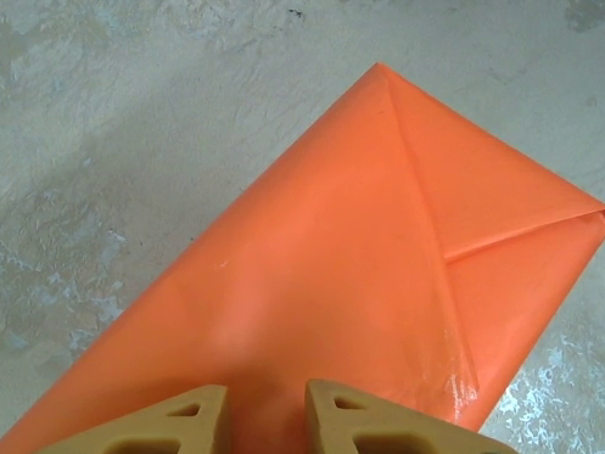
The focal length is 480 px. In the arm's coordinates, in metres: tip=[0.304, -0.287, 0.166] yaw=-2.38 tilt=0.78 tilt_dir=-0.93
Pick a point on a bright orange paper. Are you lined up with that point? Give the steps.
Bright orange paper: pixel (402, 257)
Spot straight below the gripper: (264, 402)
Error right in the image ≈ 0.028 m
Error up in the image ≈ 0.028 m
Image right, in the arm's axes = (cos(yaw), sin(yaw)) = (cos(-2.38), sin(-2.38)) = (-0.724, -0.690)
Image up, in the arm's axes = (-sin(yaw), cos(yaw)) = (0.690, -0.724)
Move = error right · image right + error up · image up = 0.028 · (-0.724, -0.690) + 0.028 · (0.690, -0.724) = (-0.001, -0.040) m
New position = tip + move = (0.304, -0.287) + (-0.001, -0.040) = (0.303, -0.327) m
Distance to move = √((-0.001)² + (-0.040)²) = 0.040 m
Lined up (within 0.02 m)? 0.040 ≥ 0.02, so no
